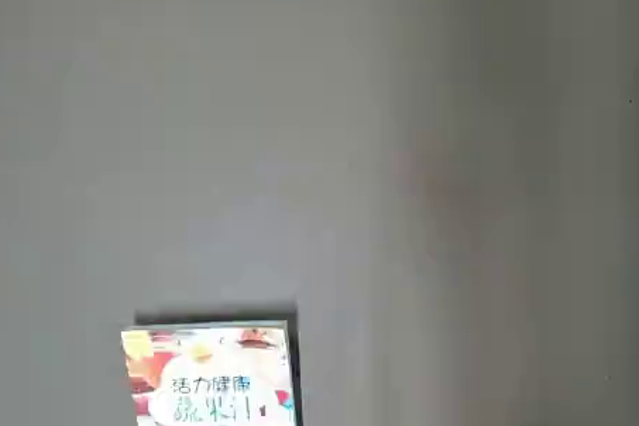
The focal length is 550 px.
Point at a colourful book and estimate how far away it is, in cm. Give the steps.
Pixel: (213, 421)
Opposite edges: (138, 423), (301, 413)
Size in the image = √((301 − 138)² + (423 − 413)²) = 163 px
Real size ≈ 17.8 cm
Depth = focal length × real size ÷ size in the image = 550 × 17.8 ÷ 163 = 60.1 cm
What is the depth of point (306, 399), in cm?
61.6
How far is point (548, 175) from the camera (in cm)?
57.7
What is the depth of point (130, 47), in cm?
53.0
